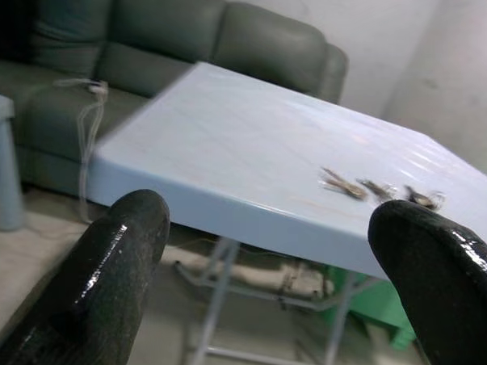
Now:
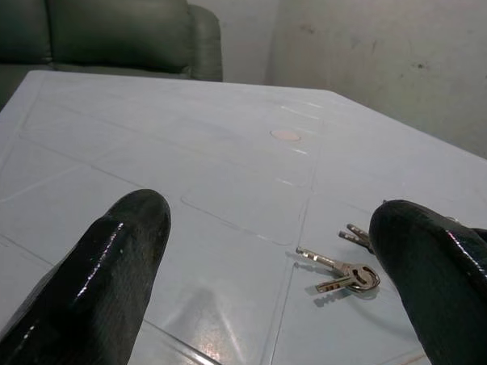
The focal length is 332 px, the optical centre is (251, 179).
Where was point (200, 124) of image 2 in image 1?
[300, 117]
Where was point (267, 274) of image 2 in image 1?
[305, 175]
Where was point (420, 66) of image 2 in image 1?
out of view
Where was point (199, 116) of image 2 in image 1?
[301, 114]
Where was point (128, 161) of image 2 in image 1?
[247, 116]
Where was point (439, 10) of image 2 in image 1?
out of view
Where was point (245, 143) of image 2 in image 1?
[327, 135]
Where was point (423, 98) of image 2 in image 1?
out of view
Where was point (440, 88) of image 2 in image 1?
out of view
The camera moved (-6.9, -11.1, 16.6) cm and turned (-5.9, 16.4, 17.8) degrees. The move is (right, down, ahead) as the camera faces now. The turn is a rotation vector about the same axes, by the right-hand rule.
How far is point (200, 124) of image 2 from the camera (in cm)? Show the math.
In image 1: (300, 117)
Lens distortion: small
With the camera's turn undone = (300, 117) rotated by (5.9, -16.4, -17.8) degrees = (178, 83)
Shift in y = 83 - 124 = -41 px
Pixels from centre = 83 - 179 = -96 px
Depth = (focal length · move down - pixels from centre · move ahead) / shift = (332 · (-11.1) - (-96) · 16.6) / (-41) = (-3685.2 - (-1593.6)) / (-41) = -2091.6 / (-41) = 51.0 cm
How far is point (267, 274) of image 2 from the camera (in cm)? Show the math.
In image 1: (305, 175)
Lens distortion: small
With the camera's turn undone = (305, 175) rotated by (5.9, -16.4, -17.8) degrees = (202, 139)
Shift in y = 139 - 274 = -135 px
Pixels from centre = 139 - 179 = -40 px
Depth = (focal length · move down - pixels from centre · move ahead) / shift = (332 · (-11.1) - (-40) · 16.6) / (-135) = (-3685.2 - (-664)) / (-135) = -3021.2 / (-135) = 22.4 cm
